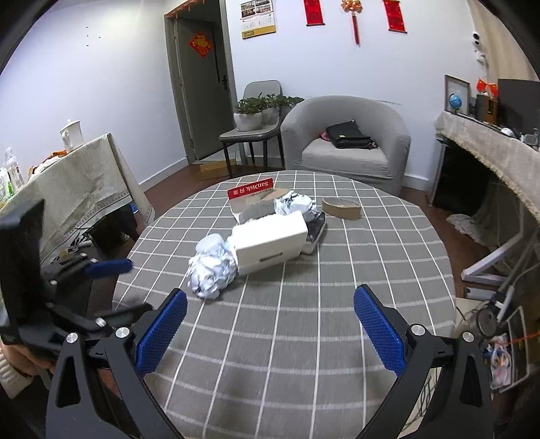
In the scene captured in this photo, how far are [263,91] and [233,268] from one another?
5.491ft

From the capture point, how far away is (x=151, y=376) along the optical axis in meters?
0.135

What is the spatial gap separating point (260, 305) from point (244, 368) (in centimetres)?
6.9

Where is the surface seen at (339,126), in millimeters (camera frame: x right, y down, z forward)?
(484, -710, 1266)

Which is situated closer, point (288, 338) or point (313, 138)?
point (288, 338)

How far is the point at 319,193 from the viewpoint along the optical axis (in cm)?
37.3

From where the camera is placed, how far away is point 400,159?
84.9 cm

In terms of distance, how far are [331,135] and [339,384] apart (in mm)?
1334

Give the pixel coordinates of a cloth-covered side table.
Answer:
(74,176)

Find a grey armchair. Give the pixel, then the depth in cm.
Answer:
(344, 149), 108.6 cm

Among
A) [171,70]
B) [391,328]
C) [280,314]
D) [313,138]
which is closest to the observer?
[391,328]

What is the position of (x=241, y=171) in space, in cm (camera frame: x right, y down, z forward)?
(-27.2, -53.8, 191.6)

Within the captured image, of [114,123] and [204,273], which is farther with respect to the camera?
[114,123]

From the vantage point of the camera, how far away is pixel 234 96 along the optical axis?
5.408 ft

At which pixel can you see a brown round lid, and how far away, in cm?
[341, 208], 29.9 cm

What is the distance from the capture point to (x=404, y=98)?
1.056 m

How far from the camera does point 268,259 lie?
0.224 m

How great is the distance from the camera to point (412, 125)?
1143 millimetres

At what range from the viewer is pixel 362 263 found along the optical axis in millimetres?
230

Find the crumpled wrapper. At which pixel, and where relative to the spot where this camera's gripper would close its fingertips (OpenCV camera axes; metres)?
(211, 270), offset (-0.062, 0.008, 0.078)

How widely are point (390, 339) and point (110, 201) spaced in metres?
0.846
